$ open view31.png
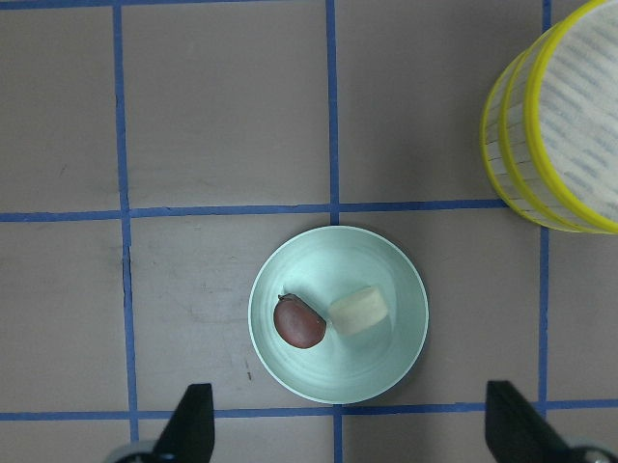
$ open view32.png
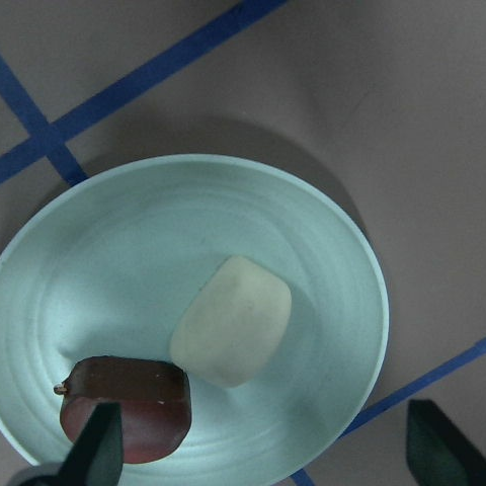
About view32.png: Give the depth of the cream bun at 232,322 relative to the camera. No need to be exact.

0.23 m

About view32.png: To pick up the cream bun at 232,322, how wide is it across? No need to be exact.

0.05 m

